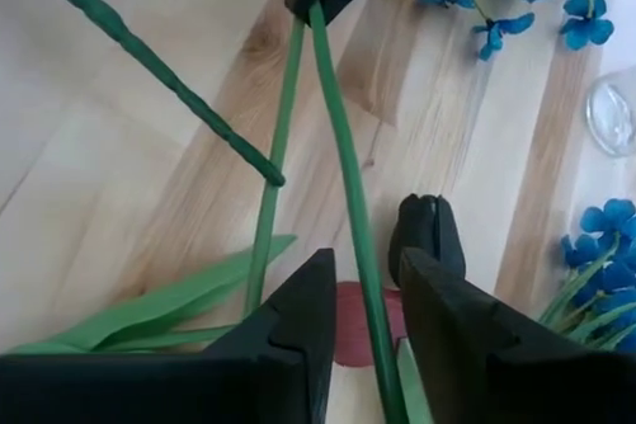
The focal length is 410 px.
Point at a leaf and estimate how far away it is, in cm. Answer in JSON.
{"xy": [147, 315], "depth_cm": 14.9}
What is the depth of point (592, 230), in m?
0.252
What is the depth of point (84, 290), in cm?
14.9
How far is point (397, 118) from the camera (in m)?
0.216
